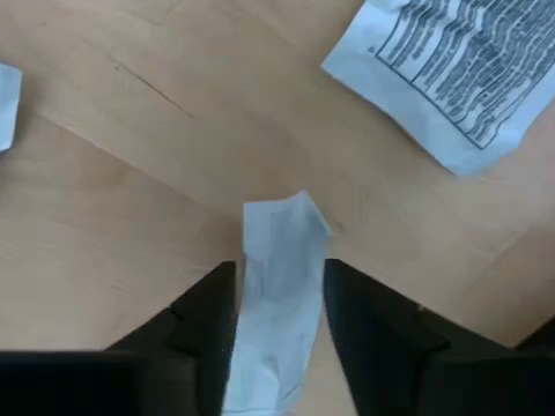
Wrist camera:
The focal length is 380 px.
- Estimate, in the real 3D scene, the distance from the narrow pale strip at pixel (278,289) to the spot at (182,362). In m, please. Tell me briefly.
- Close to 0.069m.
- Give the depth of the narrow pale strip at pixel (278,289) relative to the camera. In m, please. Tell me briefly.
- Looks like 0.117m.
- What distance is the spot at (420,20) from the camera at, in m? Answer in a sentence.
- It's 0.093m away.
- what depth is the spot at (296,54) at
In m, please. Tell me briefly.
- 0.095m or so.
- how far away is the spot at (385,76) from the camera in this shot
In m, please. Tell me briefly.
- Estimated at 0.101m.
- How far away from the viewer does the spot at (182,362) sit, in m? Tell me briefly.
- Roughly 0.050m from the viewpoint.
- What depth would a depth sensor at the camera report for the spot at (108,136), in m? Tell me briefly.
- Estimated at 0.098m.
